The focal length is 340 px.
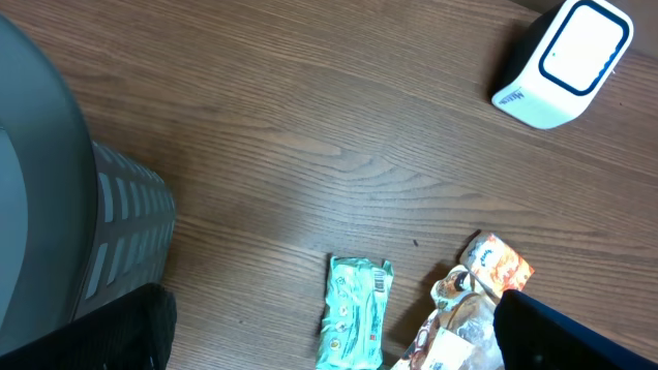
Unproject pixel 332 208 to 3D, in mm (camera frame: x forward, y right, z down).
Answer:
(392, 4, 27)

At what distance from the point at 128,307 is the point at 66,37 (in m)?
0.408

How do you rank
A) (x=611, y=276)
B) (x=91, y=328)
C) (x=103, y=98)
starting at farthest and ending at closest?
(x=611, y=276)
(x=103, y=98)
(x=91, y=328)

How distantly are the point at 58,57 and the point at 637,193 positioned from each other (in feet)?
2.404

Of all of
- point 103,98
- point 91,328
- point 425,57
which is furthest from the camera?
point 425,57

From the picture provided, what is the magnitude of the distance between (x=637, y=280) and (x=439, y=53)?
1.343 feet

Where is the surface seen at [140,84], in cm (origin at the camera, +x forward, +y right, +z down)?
(36.6, -20.6, -11.0)

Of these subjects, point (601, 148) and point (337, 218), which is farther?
point (601, 148)

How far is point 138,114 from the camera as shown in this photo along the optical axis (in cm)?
36.5

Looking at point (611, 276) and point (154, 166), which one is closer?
point (154, 166)

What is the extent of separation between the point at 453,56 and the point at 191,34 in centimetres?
31.4

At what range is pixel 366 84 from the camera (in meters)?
0.403

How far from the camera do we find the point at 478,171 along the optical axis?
420mm

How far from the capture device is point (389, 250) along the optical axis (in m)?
0.400

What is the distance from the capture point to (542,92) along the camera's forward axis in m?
0.370

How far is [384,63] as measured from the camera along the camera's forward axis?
408 mm

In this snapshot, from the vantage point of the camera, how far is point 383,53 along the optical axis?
16.06 inches

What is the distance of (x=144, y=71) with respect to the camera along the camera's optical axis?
1.205 ft

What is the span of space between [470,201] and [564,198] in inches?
5.33

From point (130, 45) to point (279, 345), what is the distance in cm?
37.1

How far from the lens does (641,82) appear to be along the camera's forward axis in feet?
1.509

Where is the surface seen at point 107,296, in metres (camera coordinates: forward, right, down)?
(0.170, -0.113, 0.057)

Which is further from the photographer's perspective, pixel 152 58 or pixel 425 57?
pixel 425 57
